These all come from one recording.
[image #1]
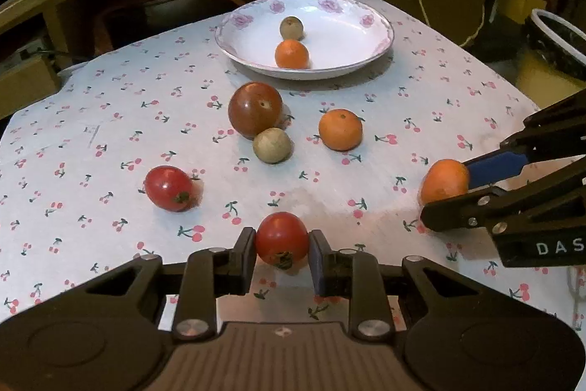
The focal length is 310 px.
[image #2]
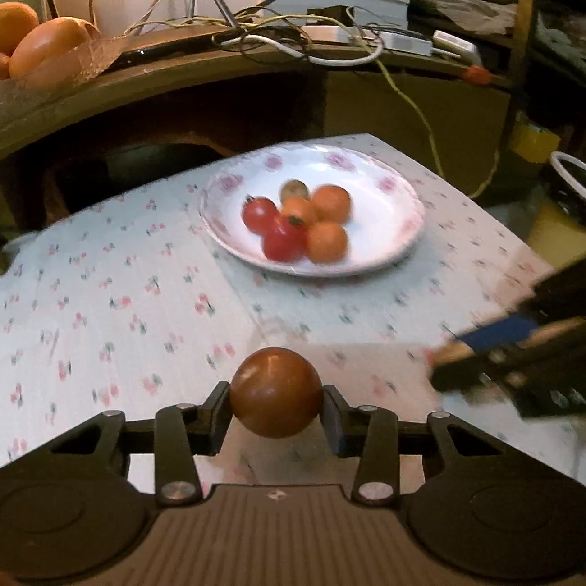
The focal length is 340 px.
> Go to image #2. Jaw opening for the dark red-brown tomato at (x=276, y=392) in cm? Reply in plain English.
Somewhere near 4.0 centimetres.
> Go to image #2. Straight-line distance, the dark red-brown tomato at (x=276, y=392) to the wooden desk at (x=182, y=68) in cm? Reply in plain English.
31.2 centimetres
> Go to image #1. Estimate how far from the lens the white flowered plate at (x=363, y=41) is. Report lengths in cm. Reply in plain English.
Roughly 31.2 centimetres.
